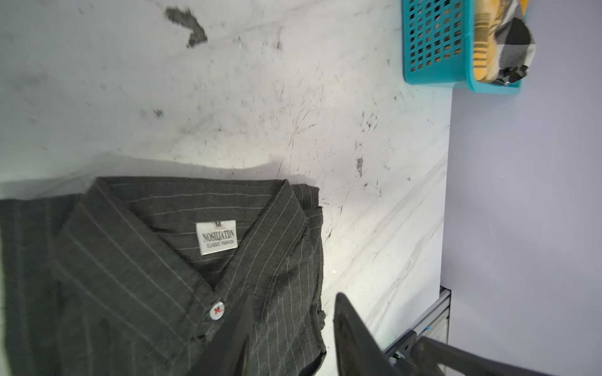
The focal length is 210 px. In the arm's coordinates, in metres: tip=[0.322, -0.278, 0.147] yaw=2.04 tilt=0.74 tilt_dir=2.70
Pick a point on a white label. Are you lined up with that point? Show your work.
White label: pixel (216, 234)
Going straight down, the gripper lands at: (224, 249)
Offset right in the picture: about -0.006 m
Offset up in the picture: about 0.013 m
Picture right, in the arm's axes = (cos(yaw), sin(yaw)) = (cos(2.04), sin(2.04)) = (-0.452, 0.892)
Picture up, in the arm's axes = (-sin(yaw), cos(yaw)) = (-0.892, -0.452)
Move = offset right * picture right + offset up * picture up = -0.006 * (-0.452, 0.892) + 0.013 * (-0.892, -0.452) = (-0.009, -0.011) m
New position = tip + move = (0.322, -0.278) + (-0.009, -0.011) = (0.313, -0.289) m
Distance to move = sqrt((-0.009)^2 + (-0.011)^2) = 0.014 m
Lined up (within 0.02 m)? 0.014 < 0.02, so yes
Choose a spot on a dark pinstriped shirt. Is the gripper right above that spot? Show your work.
Dark pinstriped shirt: pixel (113, 286)
Going straight down, the gripper lands at: (224, 249)
Offset right in the picture: about -0.068 m
Offset up in the picture: about -0.006 m
Picture right, in the arm's axes = (cos(yaw), sin(yaw)) = (cos(2.04), sin(2.04)) = (-0.452, 0.892)
Picture up, in the arm's axes = (-sin(yaw), cos(yaw)) = (-0.892, -0.452)
Move = offset right * picture right + offset up * picture up = -0.068 * (-0.452, 0.892) + (-0.006) * (-0.892, -0.452) = (0.036, -0.058) m
New position = tip + move = (0.322, -0.278) + (0.036, -0.058) = (0.358, -0.336) m
Distance to move = sqrt(0.036^2 + (-0.058)^2) = 0.068 m
Lined up (within 0.02 m)? 0.068 >= 0.02, so no
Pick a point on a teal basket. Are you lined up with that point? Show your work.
Teal basket: pixel (437, 22)
Going straight down, the gripper lands at: (224, 249)
Offset right in the picture: about 0.296 m
Offset up in the picture: about 0.263 m
Picture right, in the arm's axes = (cos(yaw), sin(yaw)) = (cos(2.04), sin(2.04)) = (-0.452, 0.892)
Picture up, in the arm's axes = (-sin(yaw), cos(yaw)) = (-0.892, -0.452)
Move = offset right * picture right + offset up * picture up = 0.296 * (-0.452, 0.892) + 0.263 * (-0.892, -0.452) = (-0.368, 0.145) m
New position = tip + move = (0.322, -0.278) + (-0.368, 0.145) = (-0.046, -0.133) m
Distance to move = sqrt((-0.368)^2 + 0.145^2) = 0.396 m
Lined up (within 0.02 m)? 0.396 >= 0.02, so no
